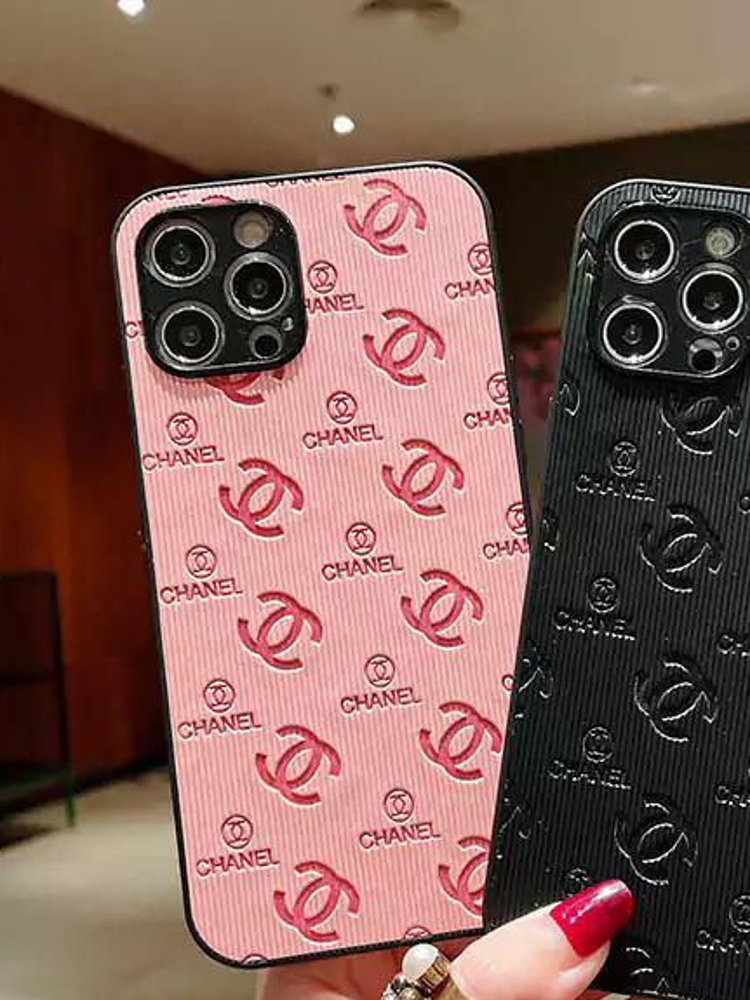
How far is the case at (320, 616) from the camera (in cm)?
26.4
